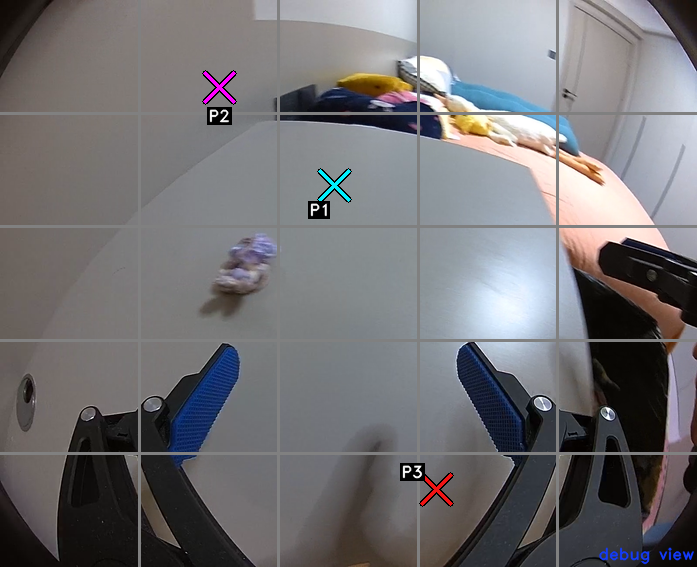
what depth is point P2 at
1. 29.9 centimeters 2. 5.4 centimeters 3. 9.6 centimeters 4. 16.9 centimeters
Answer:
1
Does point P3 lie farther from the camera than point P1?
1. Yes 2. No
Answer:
2
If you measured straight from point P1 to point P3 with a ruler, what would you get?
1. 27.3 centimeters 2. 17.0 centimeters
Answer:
1
